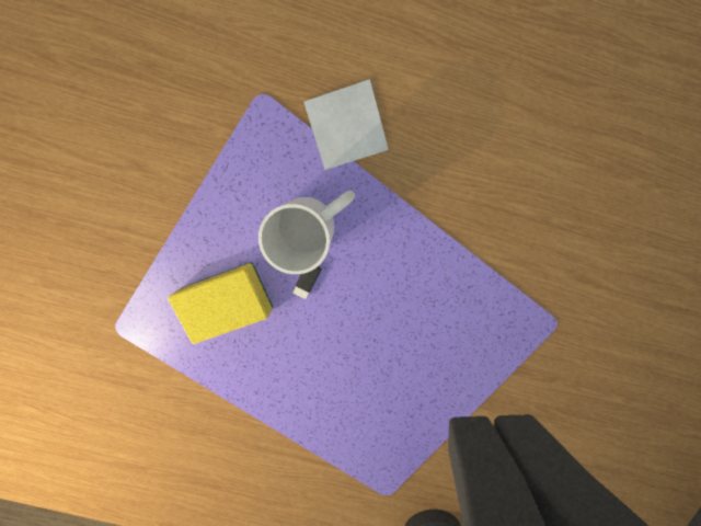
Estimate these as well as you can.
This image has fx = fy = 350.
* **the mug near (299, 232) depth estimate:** 40.7 centimeters.
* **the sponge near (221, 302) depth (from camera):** 40.1 centimeters.
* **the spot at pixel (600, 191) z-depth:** 39.8 centimeters.
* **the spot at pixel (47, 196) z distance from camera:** 40.6 centimeters.
